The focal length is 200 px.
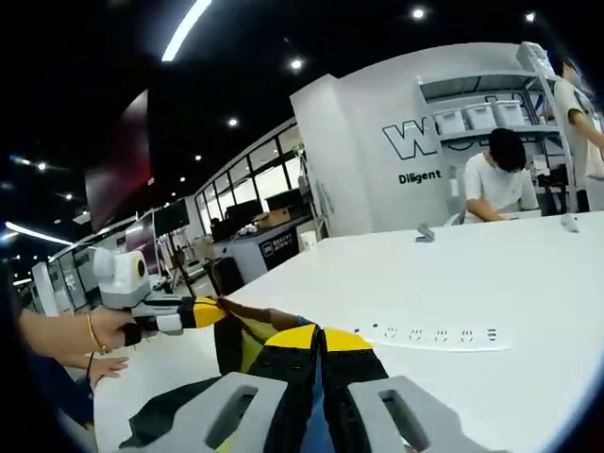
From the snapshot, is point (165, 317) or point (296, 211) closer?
point (165, 317)

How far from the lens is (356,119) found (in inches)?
88.29

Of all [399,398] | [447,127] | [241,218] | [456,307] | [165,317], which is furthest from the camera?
[241,218]

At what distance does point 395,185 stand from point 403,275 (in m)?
2.11

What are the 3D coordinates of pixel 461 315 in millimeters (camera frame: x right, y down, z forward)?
(249, 131, 247)

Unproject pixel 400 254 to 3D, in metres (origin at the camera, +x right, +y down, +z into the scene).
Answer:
(0.273, 0.053, 0.581)

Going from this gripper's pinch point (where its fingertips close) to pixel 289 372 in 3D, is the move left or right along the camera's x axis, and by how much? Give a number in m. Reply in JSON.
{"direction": "left", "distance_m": 0.020}

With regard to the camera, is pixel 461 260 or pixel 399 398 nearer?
pixel 399 398

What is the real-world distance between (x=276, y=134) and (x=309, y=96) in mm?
1512

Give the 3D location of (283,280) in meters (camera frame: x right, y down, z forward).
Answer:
(-0.096, 0.142, 0.641)

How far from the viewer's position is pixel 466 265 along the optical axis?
377mm

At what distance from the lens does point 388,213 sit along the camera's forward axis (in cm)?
243.2

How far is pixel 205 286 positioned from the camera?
3232 mm

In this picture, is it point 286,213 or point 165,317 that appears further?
point 286,213

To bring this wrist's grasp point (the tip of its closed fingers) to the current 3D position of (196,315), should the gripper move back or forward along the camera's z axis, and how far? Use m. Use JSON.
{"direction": "forward", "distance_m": 0.072}

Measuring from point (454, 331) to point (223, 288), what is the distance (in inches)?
101.52

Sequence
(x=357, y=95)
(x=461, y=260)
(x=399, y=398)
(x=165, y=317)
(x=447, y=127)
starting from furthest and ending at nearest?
(x=357, y=95)
(x=447, y=127)
(x=461, y=260)
(x=165, y=317)
(x=399, y=398)

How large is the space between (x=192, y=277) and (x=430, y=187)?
4.69 m

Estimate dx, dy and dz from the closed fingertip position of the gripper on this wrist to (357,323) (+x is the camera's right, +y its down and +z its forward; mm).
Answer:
(70, 103, 211)

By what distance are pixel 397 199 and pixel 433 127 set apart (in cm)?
110.3

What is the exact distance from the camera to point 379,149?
7.299 feet

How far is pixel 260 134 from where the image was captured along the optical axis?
3861 millimetres

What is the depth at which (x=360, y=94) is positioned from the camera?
2.09 metres

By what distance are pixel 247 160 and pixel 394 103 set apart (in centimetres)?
346.8

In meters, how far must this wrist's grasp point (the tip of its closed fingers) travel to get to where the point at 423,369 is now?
0.19

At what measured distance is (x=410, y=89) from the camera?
1714 mm

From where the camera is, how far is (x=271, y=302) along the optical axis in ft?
1.68
